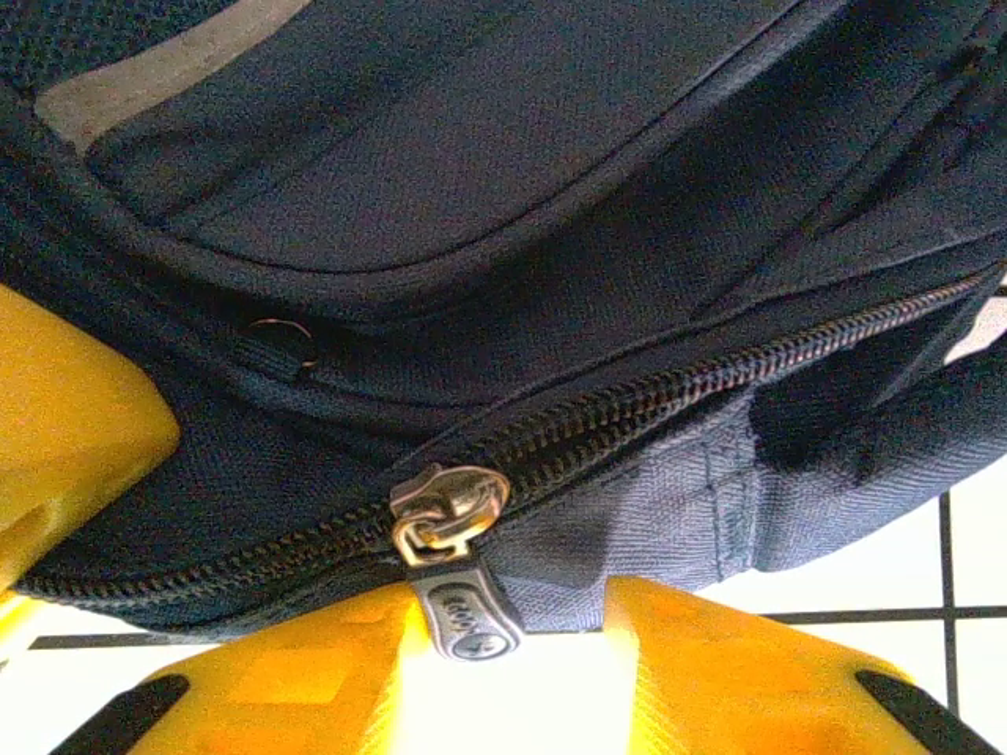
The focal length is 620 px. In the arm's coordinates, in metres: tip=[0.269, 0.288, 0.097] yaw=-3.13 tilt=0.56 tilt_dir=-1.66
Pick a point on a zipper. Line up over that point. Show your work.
Zipper: at (557, 444)
Spot straight below the gripper: (515, 608)
Offset right in the picture ≈ 0.005 m
Offset up in the picture ≈ 0.025 m
Picture right, in the arm's axes = (cos(yaw), sin(yaw)) = (cos(-3.13), sin(-3.13)) = (-1.000, -0.012)
Picture up, in the arm's axes = (-sin(yaw), cos(yaw)) = (0.012, -1.000)
Move = offset right × picture right + offset up × picture up = 0.005 × (-1.000, -0.012) + 0.025 × (0.012, -1.000) = (-0.005, -0.025) m
Target = tip + move = (0.269, 0.288) + (-0.005, -0.025) = (0.264, 0.263) m
Length of the move = √((-0.005)² + (-0.025)²) = 0.025 m
Lined up before the move (within 0.02 m)? 0.025 ≥ 0.02, so no
